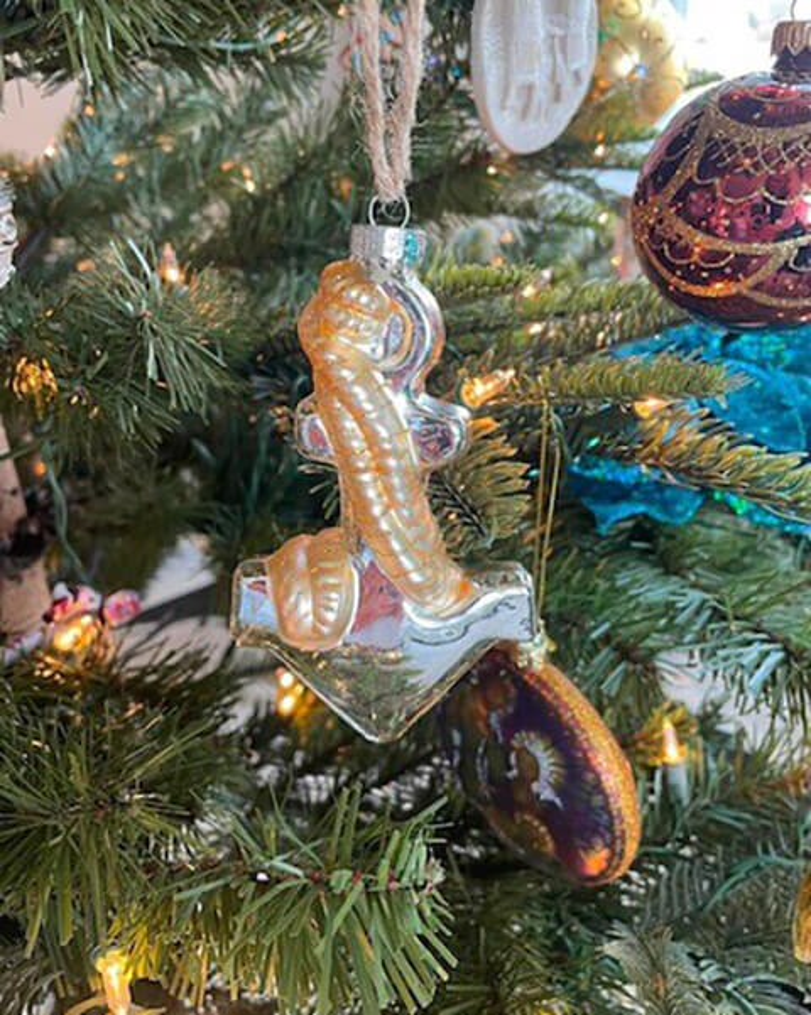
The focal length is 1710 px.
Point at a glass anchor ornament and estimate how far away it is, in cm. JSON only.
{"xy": [389, 531], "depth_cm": 37.4}
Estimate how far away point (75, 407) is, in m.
0.447
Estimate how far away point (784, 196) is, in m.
0.415
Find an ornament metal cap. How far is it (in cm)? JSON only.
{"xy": [387, 247], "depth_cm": 36.5}
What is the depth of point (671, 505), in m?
0.500
